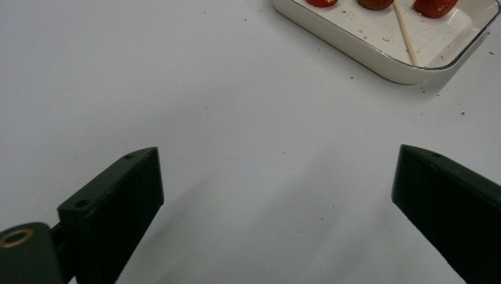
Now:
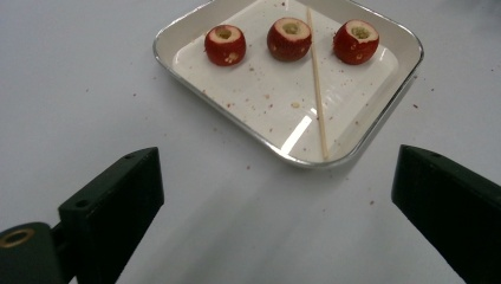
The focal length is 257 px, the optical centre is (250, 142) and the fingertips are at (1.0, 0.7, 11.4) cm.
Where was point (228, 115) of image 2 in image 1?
[332, 37]
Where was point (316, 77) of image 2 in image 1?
[401, 22]
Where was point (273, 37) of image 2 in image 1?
out of view
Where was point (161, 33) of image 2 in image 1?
out of view
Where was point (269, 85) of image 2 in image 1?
[361, 24]
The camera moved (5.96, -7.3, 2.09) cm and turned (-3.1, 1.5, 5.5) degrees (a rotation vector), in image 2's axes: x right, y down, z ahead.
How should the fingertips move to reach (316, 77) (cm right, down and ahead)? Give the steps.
Match in image 1: (401, 22)
Lens distortion: small
Corrected for the turn = (401, 22) rotated by (3.1, -1.5, -5.5) degrees = (383, -7)
Shift in y = -7 - 77 = -84 px
Pixels from centre = -7 - 142 = -149 px
Depth = (focal length * move down - pixels from centre * move ahead) / shift = (257 * (-7.3) - (-149) * 2.09) / (-84) = (-1876.1 - (-311.41)) / (-84) = -1564.69 / (-84) = 18.6 cm
Right of the camera = (x - centre x) * depth / focal length = (316 - 250) * 18.6 / 257 = 4.8 cm
Down from the camera = (y - centre y) * depth / focal length = (77 - 142) * 18.6 / 257 = -4.7 cm
Offset = (right, down, depth) - fingertips = (4.8, -4.7, 18.6) - (1.0, 0.7, 11.4) = (3.8, -5.4, 7.2) cm
Between the fingers? no
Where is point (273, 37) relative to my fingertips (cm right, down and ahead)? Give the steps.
Match in image 1: out of view, so can't triangulate
Depth by eye ≈ 17.7 cm
Right of the camera = (x - centre x) * depth / focal length = (273 - 250) * 17.7 / 257 = 1.6 cm
Down from the camera = (y - centre y) * depth / focal length = (37 - 142) * 17.7 / 257 = -7.2 cm
Offset = (right, down, depth) - fingertips = (1.6, -7.2, 17.7) - (1.0, 0.7, 11.4) = (0.6, -7.9, 6.3) cm
Between the fingers? no
